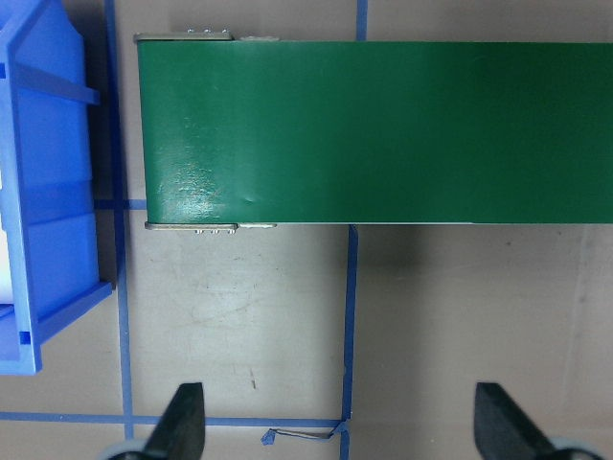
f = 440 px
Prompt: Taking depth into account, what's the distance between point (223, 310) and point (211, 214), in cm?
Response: 13.1

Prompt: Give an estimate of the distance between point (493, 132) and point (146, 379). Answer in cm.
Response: 42.5

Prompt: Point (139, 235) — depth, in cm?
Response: 45.7

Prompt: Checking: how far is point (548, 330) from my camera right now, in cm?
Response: 47.4

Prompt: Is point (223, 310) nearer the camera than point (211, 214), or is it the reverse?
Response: point (211, 214)

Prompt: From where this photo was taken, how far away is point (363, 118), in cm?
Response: 37.1

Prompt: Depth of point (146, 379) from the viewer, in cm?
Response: 48.2

